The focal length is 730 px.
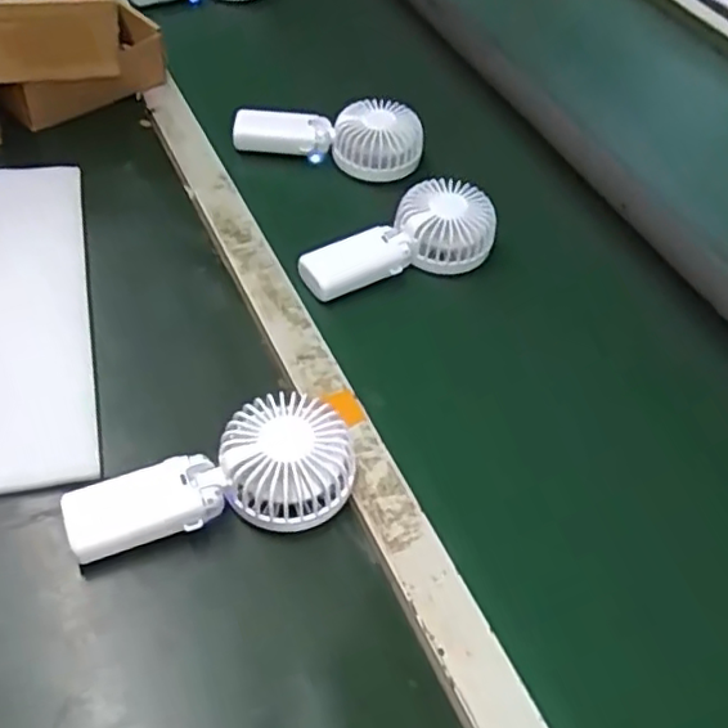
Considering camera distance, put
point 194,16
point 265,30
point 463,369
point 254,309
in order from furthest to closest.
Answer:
point 265,30 → point 194,16 → point 463,369 → point 254,309

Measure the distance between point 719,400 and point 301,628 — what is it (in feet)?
1.629

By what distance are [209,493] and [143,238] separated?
0.923 feet

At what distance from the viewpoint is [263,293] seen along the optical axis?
58.4 cm

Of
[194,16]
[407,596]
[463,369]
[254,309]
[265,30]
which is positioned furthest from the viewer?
[265,30]

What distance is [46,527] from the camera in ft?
1.447

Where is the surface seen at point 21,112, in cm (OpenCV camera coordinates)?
(-31.2, -22.9, 65.1)

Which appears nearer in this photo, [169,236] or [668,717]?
[169,236]

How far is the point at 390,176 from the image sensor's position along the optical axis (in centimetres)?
71.0

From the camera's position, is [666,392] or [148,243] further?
[666,392]

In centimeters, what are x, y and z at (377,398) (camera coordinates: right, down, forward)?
(1.2, 3.1, 66.8)

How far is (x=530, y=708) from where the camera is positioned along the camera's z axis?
418 millimetres

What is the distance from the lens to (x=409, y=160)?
0.707 m

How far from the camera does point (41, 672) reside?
0.389 meters

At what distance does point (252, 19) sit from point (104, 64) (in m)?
0.423

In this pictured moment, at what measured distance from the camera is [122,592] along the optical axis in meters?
0.424

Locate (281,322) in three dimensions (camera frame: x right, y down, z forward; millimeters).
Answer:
(-66, -33, 576)

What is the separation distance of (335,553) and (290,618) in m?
0.051

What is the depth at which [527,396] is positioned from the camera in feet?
2.275

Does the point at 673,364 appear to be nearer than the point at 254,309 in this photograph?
No

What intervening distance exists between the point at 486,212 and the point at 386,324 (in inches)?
5.17

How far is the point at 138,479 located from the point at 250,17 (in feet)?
2.561

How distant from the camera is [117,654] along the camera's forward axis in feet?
1.316
